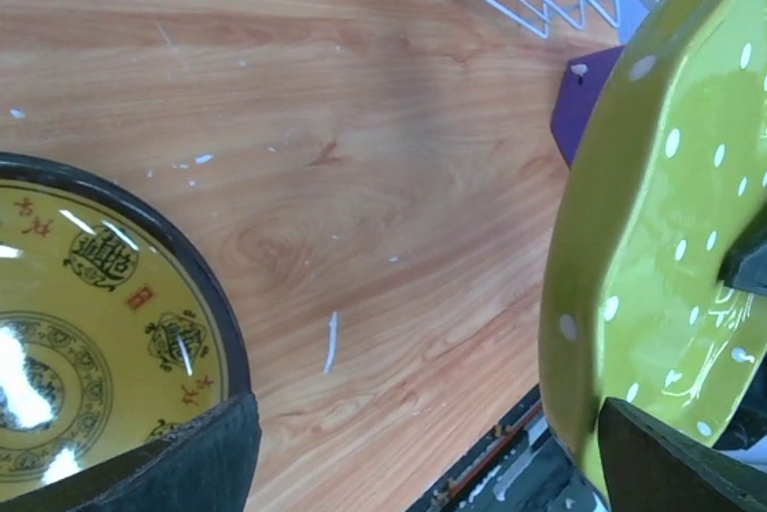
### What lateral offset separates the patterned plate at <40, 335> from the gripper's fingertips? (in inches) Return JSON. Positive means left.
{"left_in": 5.1}

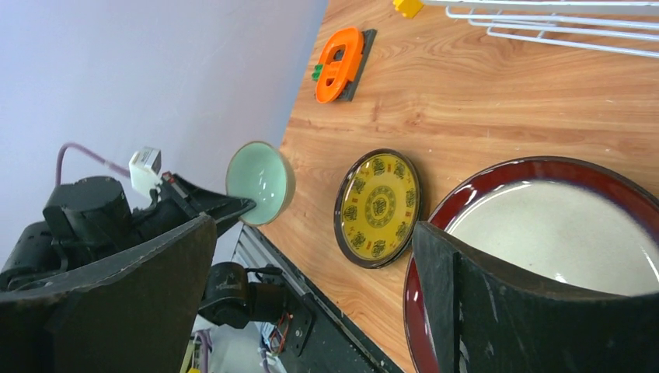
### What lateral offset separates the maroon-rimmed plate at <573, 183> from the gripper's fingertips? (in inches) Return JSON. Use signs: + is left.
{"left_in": -6.8}

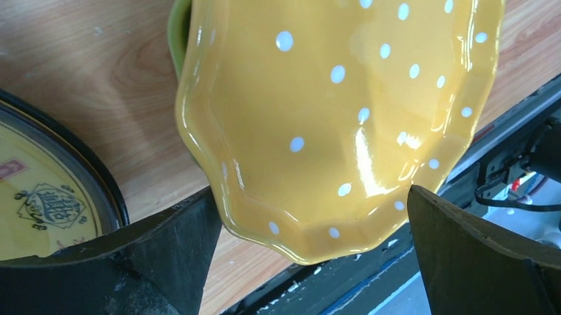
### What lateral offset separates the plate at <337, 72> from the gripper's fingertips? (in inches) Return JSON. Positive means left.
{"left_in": -0.4}

